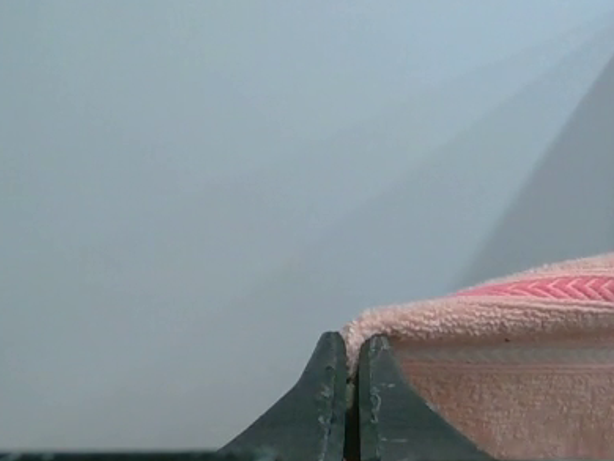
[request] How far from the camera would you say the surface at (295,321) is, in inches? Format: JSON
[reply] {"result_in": 28.7}
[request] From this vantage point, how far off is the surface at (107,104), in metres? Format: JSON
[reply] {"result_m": 0.621}
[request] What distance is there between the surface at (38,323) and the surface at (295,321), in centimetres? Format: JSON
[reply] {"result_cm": 27.2}
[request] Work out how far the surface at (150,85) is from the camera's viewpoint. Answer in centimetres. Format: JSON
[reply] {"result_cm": 63.4}
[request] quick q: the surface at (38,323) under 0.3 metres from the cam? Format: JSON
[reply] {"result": false}
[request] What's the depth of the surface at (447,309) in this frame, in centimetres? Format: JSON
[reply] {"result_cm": 15.3}
